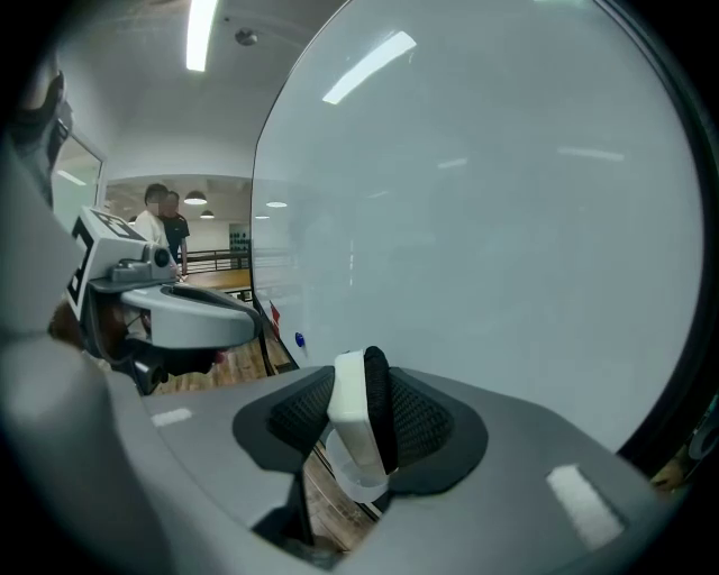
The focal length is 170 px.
nearest to cam (the eraser located at [362, 419]|the spot at pixel [309, 276]) - the eraser located at [362, 419]
sensor-to-spot at pixel [416, 251] distance - 12 cm
estimated depth of the spot at pixel [306, 175] - 23 cm
viewer distance to the spot at pixel [442, 201] - 10 cm
